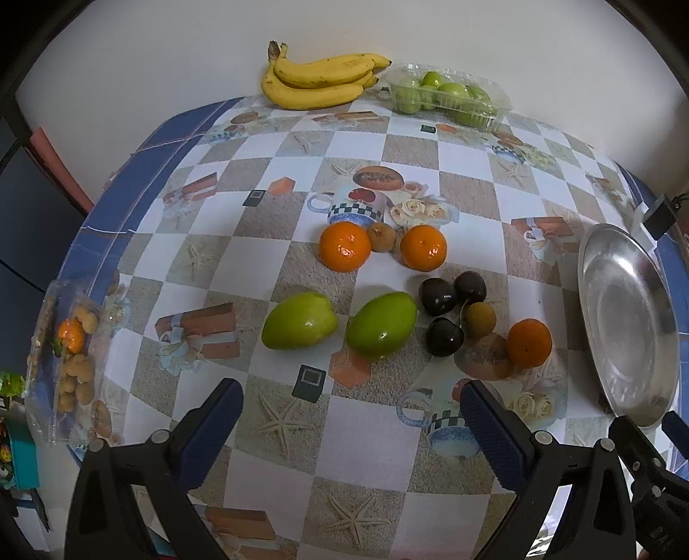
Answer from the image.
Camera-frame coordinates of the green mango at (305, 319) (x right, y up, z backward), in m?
(-0.028, -0.011, -0.166)

